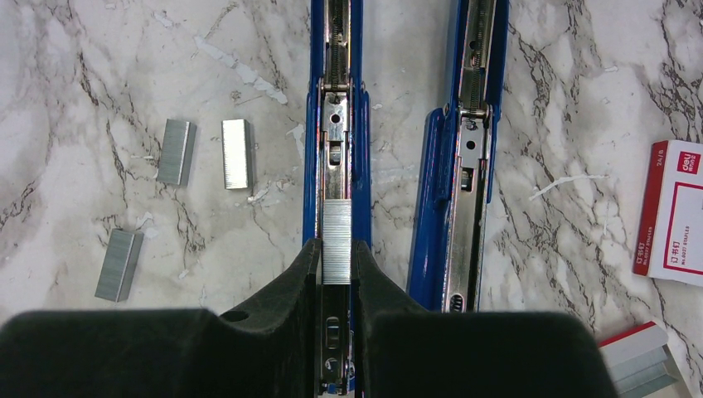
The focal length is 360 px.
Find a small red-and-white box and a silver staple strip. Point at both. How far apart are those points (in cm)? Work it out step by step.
Small red-and-white box: at (670, 238), depth: about 17.2 cm
Silver staple strip: at (337, 206), depth: about 14.9 cm
Offset across the image: about 16.1 cm
Depth offset = 17.2 - 14.9 = 2.3 cm
Straight-line distance = sqrt(offset across the image^2 + depth offset^2) = sqrt(16.1^2 + 2.3^2) = 16.3 cm
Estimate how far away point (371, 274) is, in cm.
10.2
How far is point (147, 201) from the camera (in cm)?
18.9
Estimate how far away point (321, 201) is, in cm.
16.1
